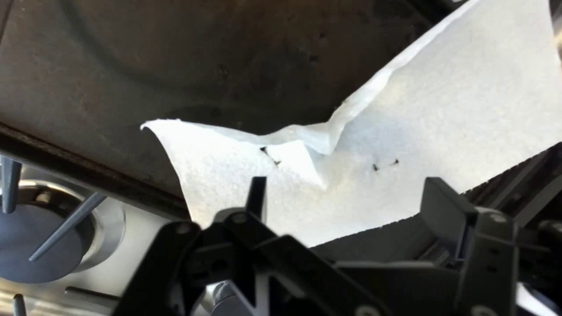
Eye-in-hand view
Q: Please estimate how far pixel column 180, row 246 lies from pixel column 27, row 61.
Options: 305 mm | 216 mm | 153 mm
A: 153 mm
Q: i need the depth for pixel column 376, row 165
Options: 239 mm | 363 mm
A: 239 mm
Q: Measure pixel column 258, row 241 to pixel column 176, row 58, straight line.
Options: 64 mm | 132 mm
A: 132 mm
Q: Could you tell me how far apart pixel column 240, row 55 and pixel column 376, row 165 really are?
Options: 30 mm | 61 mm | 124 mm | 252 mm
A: 124 mm
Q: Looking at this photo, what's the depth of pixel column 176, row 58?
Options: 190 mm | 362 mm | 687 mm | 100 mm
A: 190 mm
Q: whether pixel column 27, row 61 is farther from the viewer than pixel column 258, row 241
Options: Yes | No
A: Yes
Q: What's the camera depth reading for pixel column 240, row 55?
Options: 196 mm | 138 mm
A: 196 mm
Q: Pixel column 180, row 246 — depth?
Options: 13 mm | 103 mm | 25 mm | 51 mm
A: 103 mm
